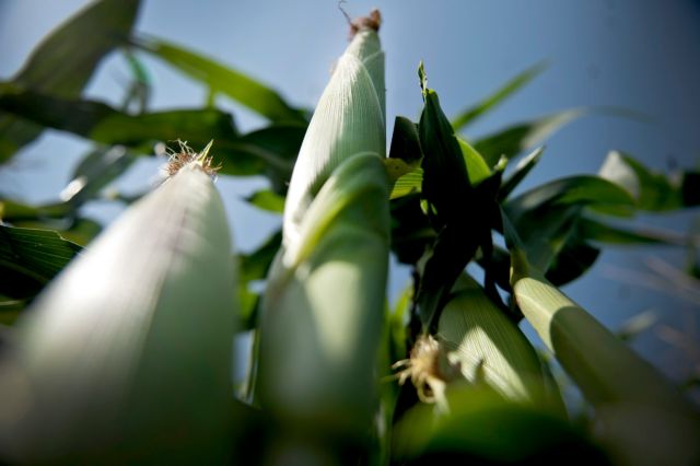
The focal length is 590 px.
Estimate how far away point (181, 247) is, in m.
0.159
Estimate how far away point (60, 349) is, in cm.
13.7
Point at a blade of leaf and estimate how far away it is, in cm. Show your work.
Pixel: (223, 80)
Opposite edges: (140, 38), (304, 119)
Size in the image = √((304 - 140)² + (119 - 38)²) = 183 px
Real size ≈ 20.0 cm
Distance = focal length · real size / size in the image = 590 · 20.0 / 183 = 64.5 cm
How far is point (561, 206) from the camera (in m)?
0.431
